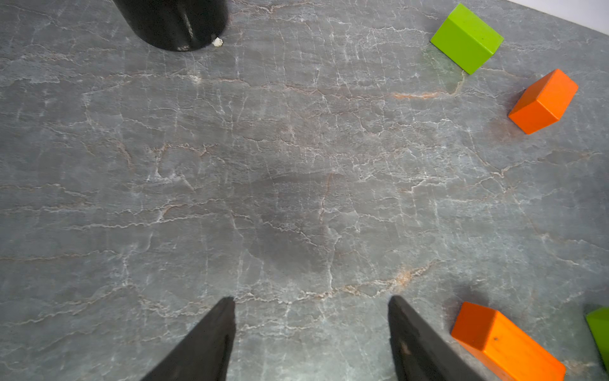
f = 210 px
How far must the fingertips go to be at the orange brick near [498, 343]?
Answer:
147 millimeters
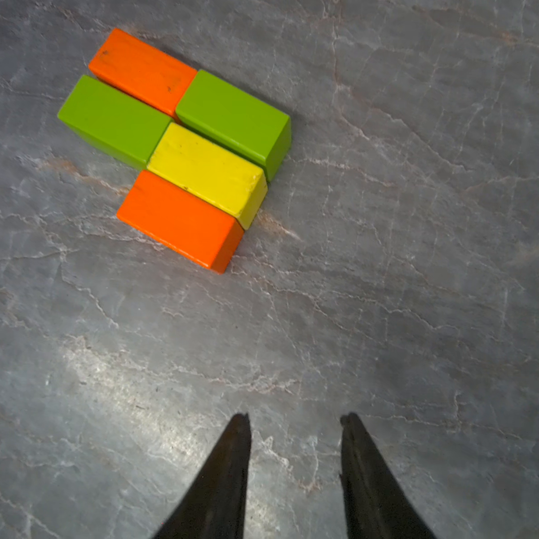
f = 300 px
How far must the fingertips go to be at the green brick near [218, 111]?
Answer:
159 millimeters
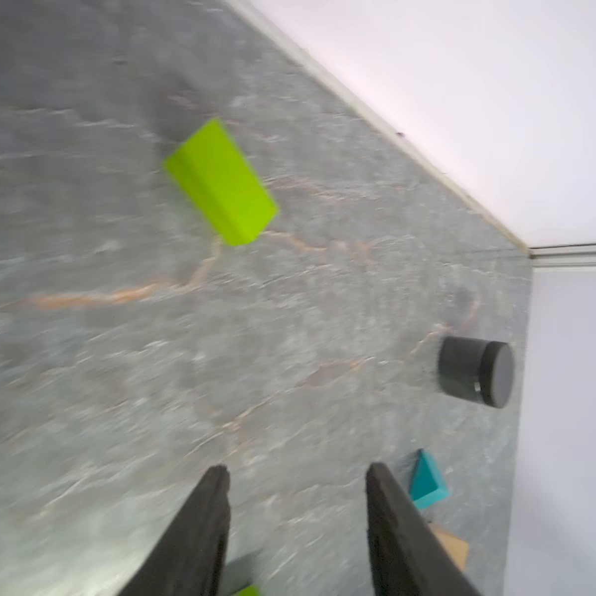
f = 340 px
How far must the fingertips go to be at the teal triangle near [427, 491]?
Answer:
325 millimeters
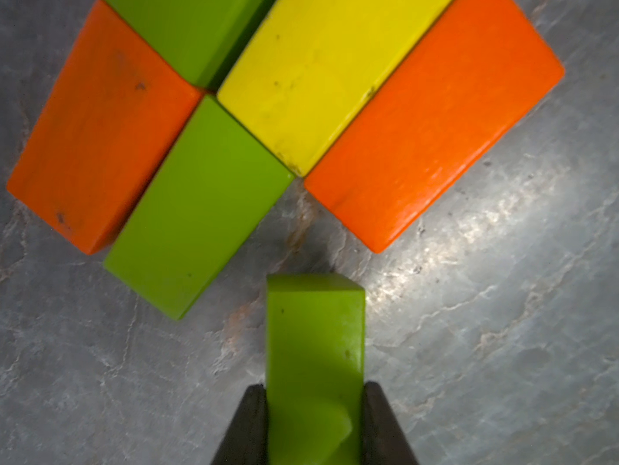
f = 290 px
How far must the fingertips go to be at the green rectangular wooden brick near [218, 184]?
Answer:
70 millimeters
